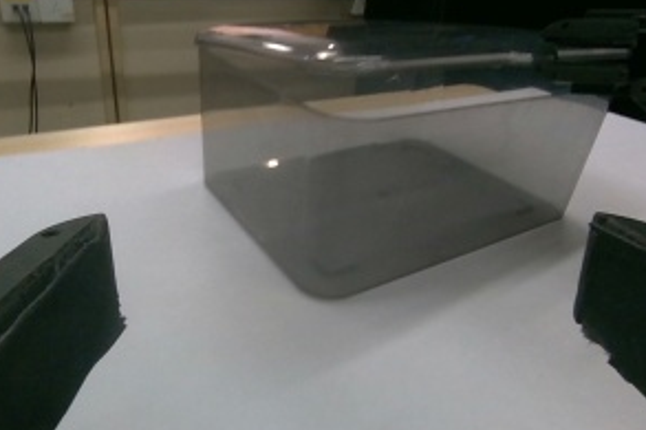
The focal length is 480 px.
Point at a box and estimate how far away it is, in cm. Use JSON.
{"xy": [397, 142], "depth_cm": 21.4}
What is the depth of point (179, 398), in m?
0.188
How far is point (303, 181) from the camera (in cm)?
22.3
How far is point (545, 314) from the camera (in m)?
0.250
